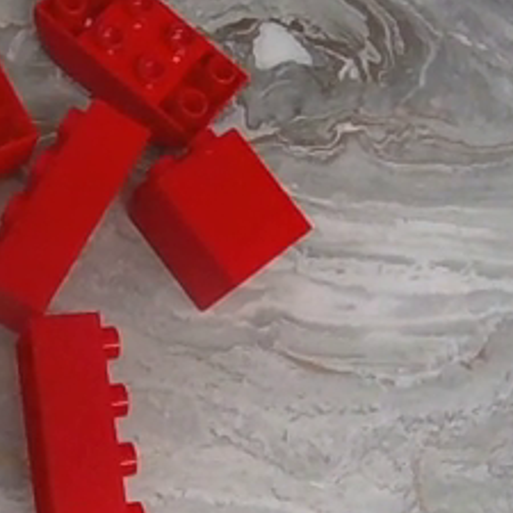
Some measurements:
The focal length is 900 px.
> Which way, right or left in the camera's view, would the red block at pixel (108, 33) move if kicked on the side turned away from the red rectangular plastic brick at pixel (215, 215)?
Right
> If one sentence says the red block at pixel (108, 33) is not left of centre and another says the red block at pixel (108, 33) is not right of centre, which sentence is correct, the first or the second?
The second
